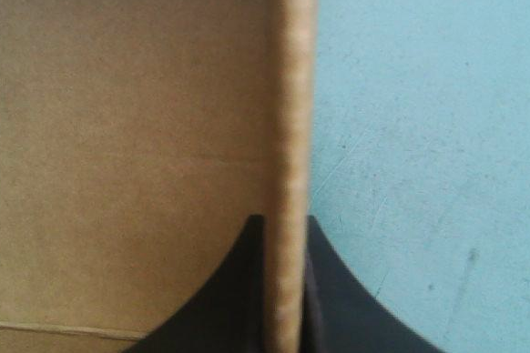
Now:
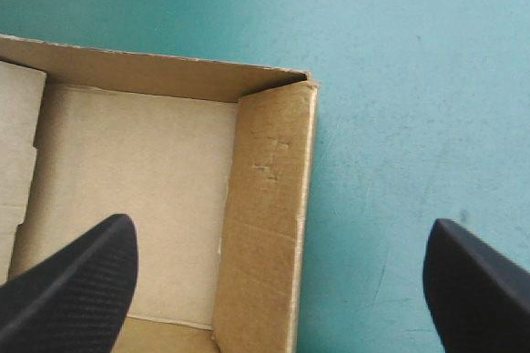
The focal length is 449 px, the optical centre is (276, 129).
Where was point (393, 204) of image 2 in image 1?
[404, 226]
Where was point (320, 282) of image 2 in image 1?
hidden
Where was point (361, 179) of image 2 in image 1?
[376, 193]
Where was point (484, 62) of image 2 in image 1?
[528, 104]
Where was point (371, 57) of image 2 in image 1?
[413, 72]
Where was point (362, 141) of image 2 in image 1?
[386, 155]
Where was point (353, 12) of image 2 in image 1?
[406, 23]
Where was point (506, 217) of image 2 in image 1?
[516, 266]
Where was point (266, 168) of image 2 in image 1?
moved
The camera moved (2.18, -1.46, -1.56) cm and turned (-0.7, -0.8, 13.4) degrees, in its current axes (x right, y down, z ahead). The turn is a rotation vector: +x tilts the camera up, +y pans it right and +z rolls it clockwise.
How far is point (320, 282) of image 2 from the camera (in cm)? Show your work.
Match in image 1: hidden, so can't triangulate
Depth ≈ 34.4 cm
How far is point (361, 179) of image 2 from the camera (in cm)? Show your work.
Match in image 1: (376, 193)
Lens distortion: small
Corrected for the turn = (376, 193) rotated by (0.7, 0.8, -13.4) degrees = (394, 162)
Shift in x = 394 - 361 = 33 px
Pixels from centre = 394 - 276 = 118 px
Depth = (focal length × move right - pixels from centre × move ahead) / shift = (449 × 2.18 - 118 × (-1.56)) / 33 = (978.82 - (-184.08)) / 33 = 1162.9 / 33 = 35.2 cm
